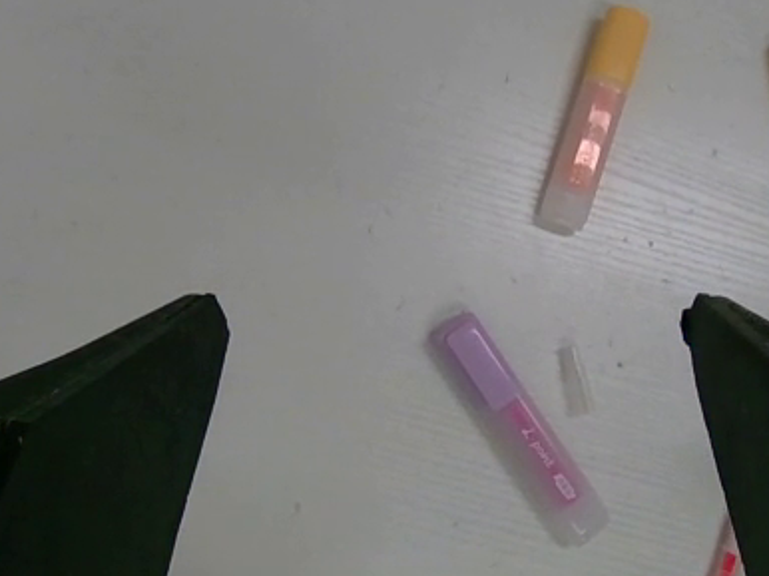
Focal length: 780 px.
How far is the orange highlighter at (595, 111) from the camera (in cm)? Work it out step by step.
True span ≈ 12.0 cm
Endpoints: (556, 232), (629, 9)
Apparent span = √((629 − 556)² + (232 − 9)²) = 235 px
Distance from the camera = focal length × true span ÷ apparent span = 780 × 12.0 ÷ 235 = 39.8 cm
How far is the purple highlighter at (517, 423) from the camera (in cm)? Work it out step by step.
True span ≈ 11.7 cm
Endpoints: (452, 320), (589, 537)
Apparent span = √((589 − 452)² + (537 − 320)²) = 257 px
Distance from the camera = focal length × true span ÷ apparent span = 780 × 11.7 ÷ 257 = 35.5 cm
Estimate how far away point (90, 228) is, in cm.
34.4
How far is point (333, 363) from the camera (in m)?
0.35
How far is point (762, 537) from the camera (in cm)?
11.4
